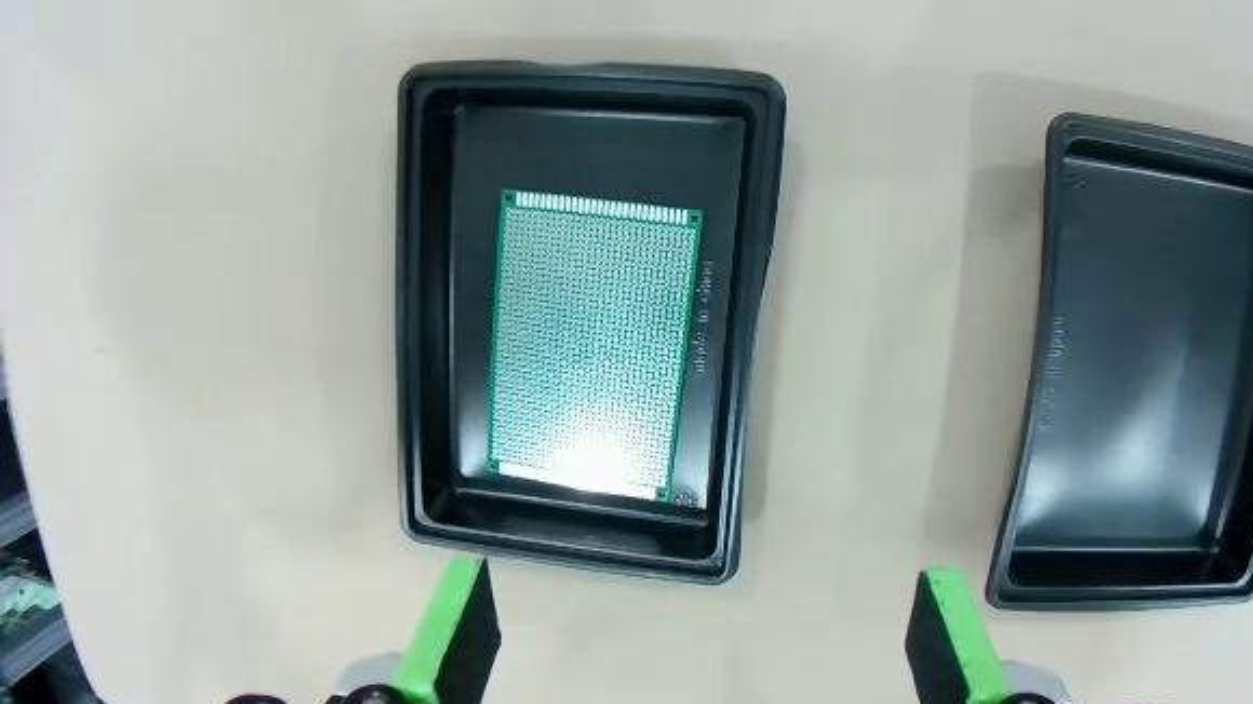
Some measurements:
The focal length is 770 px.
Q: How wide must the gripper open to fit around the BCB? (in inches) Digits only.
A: 3
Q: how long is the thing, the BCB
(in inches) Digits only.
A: 5
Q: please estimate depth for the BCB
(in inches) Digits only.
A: 12
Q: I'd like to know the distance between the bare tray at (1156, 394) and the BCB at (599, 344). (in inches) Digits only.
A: 9
